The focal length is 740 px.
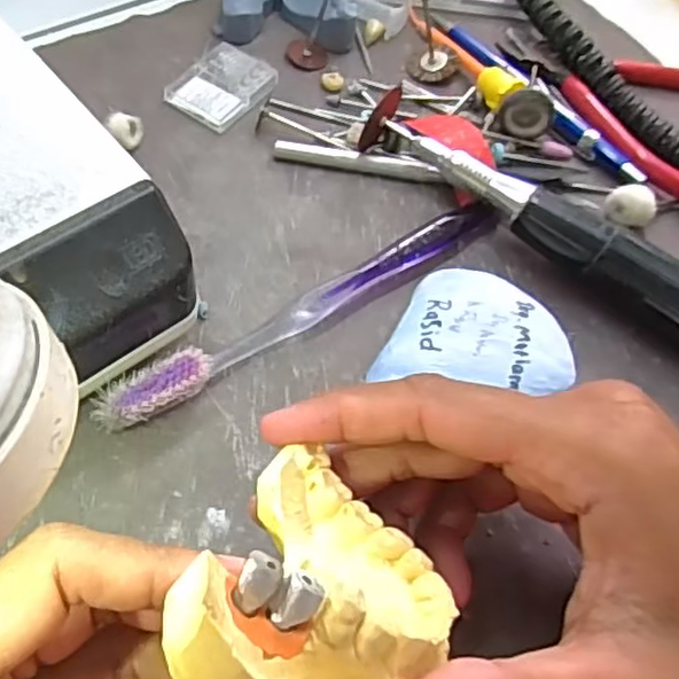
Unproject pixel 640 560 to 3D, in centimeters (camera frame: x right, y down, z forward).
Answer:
(6.3, 4.6, 17.0)

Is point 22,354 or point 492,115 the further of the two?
point 492,115

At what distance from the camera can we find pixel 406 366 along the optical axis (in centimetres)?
24.9

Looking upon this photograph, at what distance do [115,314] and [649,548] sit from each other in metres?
0.146

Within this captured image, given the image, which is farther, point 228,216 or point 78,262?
point 228,216

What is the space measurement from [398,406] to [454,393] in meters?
0.014

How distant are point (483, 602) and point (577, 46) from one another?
261 millimetres

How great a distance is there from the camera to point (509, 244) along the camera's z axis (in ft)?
1.019

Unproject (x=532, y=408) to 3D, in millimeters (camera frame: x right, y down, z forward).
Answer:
(43, 15, 177)

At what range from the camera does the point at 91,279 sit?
204 mm

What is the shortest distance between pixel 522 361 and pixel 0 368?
0.176 meters

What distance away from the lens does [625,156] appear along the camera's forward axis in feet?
1.110

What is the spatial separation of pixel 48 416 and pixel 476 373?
6.13 inches

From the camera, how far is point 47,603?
0.151 metres

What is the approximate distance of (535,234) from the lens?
291 millimetres

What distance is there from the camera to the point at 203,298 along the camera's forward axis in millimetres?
273

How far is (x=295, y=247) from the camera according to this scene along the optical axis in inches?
11.52

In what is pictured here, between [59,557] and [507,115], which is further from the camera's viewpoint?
[507,115]

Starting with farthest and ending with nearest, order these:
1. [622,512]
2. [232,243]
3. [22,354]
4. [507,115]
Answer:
[507,115] → [232,243] → [622,512] → [22,354]

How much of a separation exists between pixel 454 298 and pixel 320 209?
0.075 meters

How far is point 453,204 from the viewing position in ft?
1.037

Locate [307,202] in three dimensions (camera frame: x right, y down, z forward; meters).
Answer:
(-0.014, -0.058, 0.305)

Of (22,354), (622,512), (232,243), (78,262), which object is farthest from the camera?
(232,243)
